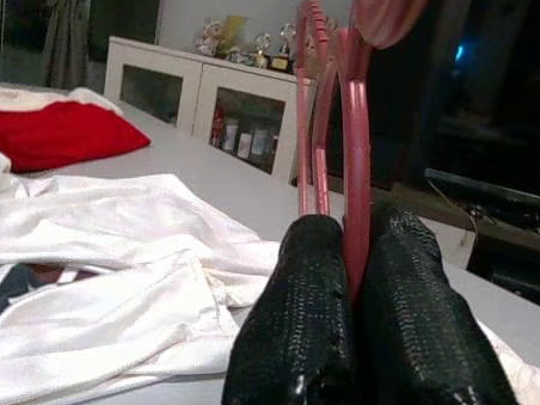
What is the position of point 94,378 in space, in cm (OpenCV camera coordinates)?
(-10.4, 10.5, 30.3)

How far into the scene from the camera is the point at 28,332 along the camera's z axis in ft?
1.023

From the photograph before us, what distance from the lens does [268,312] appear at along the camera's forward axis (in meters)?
0.065

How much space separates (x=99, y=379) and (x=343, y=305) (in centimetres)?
28.0

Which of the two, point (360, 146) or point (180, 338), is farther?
point (180, 338)

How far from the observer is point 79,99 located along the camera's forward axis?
1150mm

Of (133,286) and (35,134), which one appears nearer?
(133,286)

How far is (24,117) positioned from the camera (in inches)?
34.72

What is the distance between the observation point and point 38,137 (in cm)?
80.2

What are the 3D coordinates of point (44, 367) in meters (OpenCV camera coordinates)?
(-0.131, 0.096, 0.300)

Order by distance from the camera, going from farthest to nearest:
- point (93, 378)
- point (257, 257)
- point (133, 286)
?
point (257, 257) > point (133, 286) > point (93, 378)

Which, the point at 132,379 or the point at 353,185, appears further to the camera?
the point at 132,379

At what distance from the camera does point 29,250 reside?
0.438 meters

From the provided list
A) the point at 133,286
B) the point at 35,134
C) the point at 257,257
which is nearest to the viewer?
the point at 133,286

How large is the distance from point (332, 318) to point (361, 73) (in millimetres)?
44

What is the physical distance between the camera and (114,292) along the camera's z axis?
1.240ft

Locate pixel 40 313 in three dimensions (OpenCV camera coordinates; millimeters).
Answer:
(-151, 73, 336)

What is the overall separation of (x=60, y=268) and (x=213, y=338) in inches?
5.94

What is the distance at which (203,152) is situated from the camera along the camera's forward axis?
105.1 centimetres

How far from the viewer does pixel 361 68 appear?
83 mm

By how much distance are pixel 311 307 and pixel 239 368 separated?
0.038 ft

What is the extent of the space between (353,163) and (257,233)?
55.2 centimetres

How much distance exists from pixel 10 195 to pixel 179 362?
34.5 centimetres
